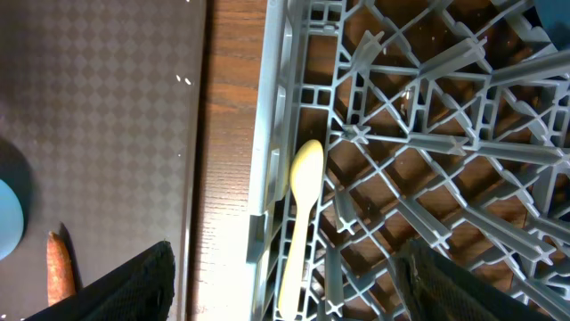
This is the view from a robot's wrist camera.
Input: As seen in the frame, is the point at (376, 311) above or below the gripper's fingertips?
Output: Below.
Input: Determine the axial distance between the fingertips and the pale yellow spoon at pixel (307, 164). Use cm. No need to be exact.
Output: Roughly 13 centimeters.
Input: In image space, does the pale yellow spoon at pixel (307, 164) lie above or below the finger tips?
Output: Above.
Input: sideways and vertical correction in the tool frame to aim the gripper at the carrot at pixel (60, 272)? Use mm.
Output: 229 millimeters left, 156 millimeters down.
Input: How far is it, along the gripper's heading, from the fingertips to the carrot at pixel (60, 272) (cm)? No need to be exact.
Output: Roughly 15 centimeters.
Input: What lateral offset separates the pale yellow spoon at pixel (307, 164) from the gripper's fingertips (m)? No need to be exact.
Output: 0.02 meters right.
